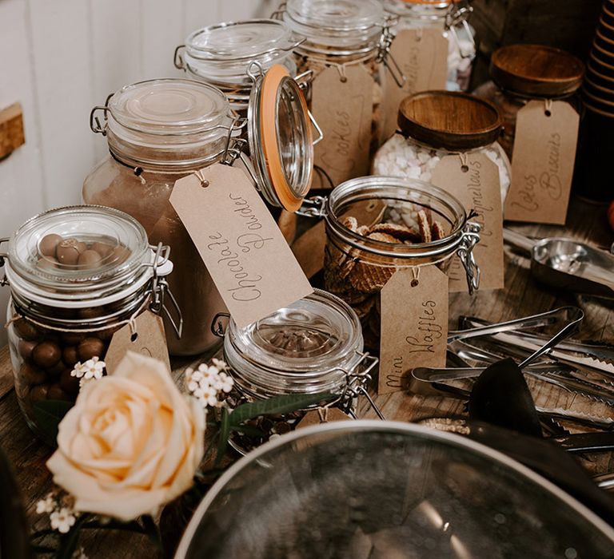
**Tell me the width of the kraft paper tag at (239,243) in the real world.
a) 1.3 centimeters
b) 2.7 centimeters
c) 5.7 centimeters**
c) 5.7 centimeters

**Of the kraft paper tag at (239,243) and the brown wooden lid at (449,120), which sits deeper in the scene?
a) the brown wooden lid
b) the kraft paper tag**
a) the brown wooden lid

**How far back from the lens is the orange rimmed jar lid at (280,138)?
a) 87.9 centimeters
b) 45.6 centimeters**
a) 87.9 centimeters

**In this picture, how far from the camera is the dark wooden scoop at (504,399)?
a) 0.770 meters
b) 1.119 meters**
a) 0.770 meters

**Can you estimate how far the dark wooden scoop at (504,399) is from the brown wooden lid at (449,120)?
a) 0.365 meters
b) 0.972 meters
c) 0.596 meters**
a) 0.365 meters

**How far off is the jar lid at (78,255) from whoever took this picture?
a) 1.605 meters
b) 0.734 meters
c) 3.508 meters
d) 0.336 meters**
b) 0.734 meters

